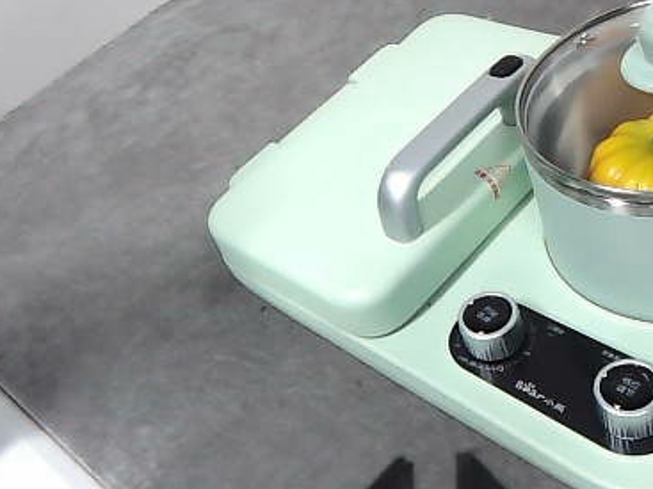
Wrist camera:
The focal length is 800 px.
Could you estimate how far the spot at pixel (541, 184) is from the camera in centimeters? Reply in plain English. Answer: Depth: 39.0 centimeters.
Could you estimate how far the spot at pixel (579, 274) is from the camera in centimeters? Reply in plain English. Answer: Depth: 41.1 centimeters.
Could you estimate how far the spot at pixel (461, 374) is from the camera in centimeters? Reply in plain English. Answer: Depth: 41.4 centimeters.
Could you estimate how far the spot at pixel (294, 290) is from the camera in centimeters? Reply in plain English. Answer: Depth: 47.4 centimeters.
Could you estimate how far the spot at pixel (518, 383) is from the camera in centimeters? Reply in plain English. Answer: Depth: 39.7 centimeters.
